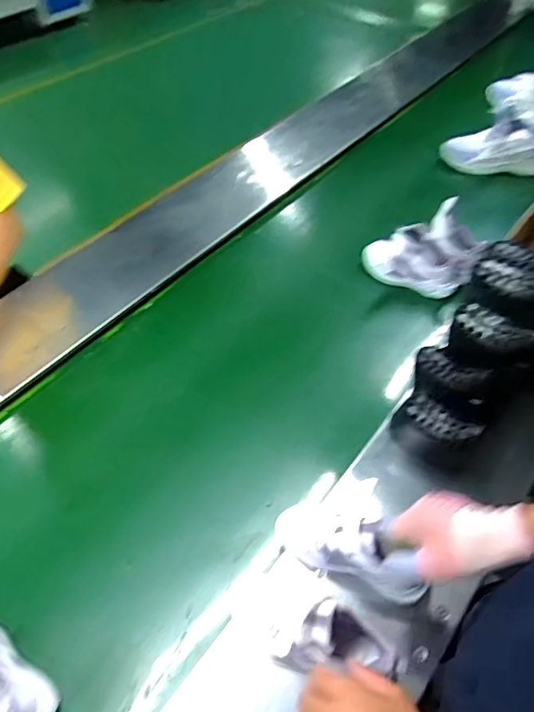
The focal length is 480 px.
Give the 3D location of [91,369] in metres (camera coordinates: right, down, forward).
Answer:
(-0.376, 0.029, 1.027)

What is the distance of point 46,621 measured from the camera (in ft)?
3.337

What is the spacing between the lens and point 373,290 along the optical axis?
1078 millimetres

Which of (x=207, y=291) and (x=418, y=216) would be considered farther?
(x=418, y=216)

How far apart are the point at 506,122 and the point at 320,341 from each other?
2.486 feet

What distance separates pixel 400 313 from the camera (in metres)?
1.078

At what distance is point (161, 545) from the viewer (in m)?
1.130

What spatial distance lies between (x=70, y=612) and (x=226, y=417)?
54.8 cm

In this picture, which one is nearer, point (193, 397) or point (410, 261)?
point (410, 261)

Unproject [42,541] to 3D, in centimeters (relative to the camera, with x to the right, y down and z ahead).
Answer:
(-48.6, 40.3, 102.9)

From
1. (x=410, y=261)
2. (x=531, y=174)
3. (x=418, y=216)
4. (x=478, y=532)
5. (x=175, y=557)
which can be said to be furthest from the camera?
(x=418, y=216)

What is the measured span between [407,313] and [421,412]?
1.361ft

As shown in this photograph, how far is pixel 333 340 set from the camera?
3.751 feet

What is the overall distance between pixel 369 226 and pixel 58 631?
1.336 m

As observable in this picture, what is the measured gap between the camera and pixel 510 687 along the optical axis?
1.089 ft

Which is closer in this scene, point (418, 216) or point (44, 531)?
point (44, 531)

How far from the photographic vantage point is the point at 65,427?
1026 millimetres

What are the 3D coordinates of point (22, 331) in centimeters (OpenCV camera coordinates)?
(-51.1, -5.1, 100.6)

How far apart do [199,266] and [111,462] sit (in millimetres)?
485

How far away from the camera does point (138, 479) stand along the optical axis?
1102 mm

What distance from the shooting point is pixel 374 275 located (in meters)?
1.079

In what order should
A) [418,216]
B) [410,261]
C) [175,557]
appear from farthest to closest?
[418,216], [175,557], [410,261]

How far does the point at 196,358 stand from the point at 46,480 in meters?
0.420
